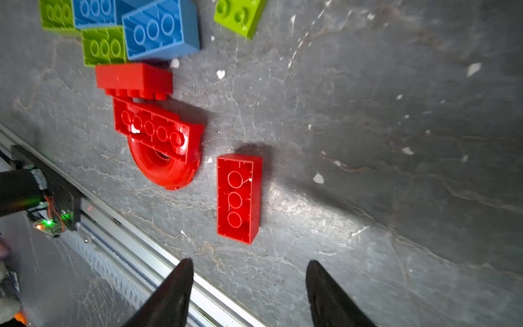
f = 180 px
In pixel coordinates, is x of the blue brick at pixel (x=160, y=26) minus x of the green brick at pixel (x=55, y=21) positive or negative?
Positive.
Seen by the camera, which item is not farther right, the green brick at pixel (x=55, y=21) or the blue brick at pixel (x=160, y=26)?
The green brick.
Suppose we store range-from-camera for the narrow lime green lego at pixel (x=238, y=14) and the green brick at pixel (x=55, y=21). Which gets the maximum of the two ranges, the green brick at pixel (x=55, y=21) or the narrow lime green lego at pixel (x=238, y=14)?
The green brick.
